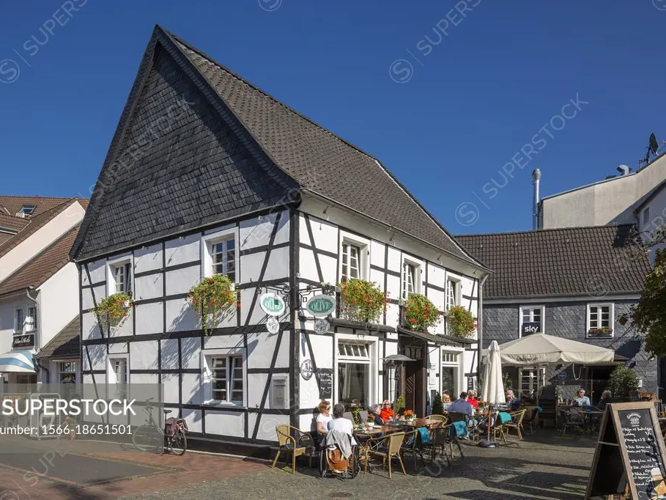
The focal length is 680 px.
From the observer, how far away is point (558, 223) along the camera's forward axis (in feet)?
121

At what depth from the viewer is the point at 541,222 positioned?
38243 mm

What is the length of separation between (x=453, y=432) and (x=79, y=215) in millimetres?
21379

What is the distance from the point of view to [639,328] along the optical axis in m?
11.0

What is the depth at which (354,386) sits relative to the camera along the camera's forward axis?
1485 centimetres

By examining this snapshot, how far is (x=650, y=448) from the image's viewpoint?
28.3 feet

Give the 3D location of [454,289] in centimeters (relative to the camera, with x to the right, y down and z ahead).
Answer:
(374, 121, 2097)

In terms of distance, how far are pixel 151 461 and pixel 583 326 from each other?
61.4 feet

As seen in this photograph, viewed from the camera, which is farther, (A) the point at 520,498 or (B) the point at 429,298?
(B) the point at 429,298

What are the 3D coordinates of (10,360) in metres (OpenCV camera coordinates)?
(-9.99, 3.42, 20.92)

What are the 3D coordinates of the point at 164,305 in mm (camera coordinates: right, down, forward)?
(-4002, 1313, 16076)

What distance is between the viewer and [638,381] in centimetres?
2417

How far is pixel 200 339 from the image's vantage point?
1499 cm

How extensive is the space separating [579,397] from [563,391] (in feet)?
22.4

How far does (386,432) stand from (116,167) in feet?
35.7

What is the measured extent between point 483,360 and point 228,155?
437 inches

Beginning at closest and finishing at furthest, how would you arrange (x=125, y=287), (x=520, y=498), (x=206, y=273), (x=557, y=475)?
(x=520, y=498) → (x=557, y=475) → (x=206, y=273) → (x=125, y=287)

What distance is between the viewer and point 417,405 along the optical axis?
17685 millimetres

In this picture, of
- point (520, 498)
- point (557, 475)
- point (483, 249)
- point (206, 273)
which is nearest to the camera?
point (520, 498)

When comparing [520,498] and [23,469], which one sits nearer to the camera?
[520,498]

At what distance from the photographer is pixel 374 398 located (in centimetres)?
1514

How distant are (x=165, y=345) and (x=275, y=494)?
6.67m

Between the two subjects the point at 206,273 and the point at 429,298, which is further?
the point at 429,298
